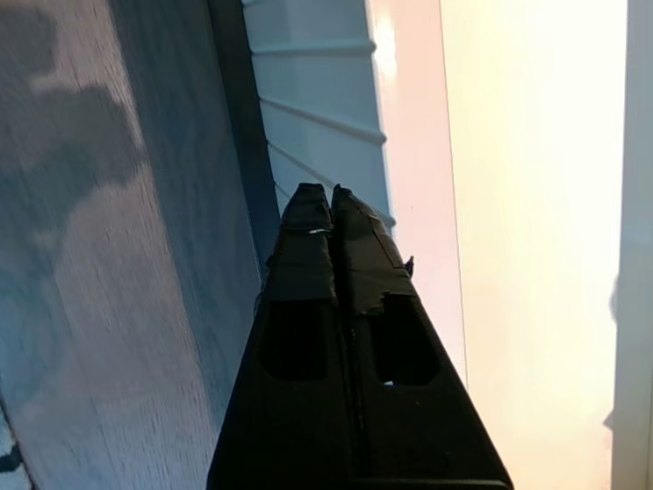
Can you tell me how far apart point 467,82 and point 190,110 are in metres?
0.313

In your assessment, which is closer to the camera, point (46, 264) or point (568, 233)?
point (568, 233)

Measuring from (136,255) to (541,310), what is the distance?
1.215ft

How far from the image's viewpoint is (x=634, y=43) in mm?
291

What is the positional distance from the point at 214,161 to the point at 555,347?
0.338 metres

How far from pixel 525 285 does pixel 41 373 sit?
46.2 centimetres

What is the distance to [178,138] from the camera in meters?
0.516

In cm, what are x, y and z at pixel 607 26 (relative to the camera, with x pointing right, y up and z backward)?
(13.6, 10.6, -28.3)

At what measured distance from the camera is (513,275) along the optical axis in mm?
314

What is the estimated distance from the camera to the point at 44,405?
551mm

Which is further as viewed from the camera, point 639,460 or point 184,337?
point 184,337

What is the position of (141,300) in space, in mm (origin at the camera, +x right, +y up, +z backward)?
(-186, -56, -552)

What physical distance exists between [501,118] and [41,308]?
44.9 cm

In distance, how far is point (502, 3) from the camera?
26.1 cm

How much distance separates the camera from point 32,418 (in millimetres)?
551

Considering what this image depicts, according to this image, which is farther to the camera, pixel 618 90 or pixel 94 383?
pixel 94 383

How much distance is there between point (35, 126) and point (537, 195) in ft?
1.342

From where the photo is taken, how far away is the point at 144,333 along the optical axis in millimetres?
564

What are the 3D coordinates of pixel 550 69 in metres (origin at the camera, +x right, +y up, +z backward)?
(0.107, 0.085, -0.280)

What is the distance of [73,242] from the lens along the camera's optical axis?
51.3 cm

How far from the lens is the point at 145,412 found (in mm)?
592
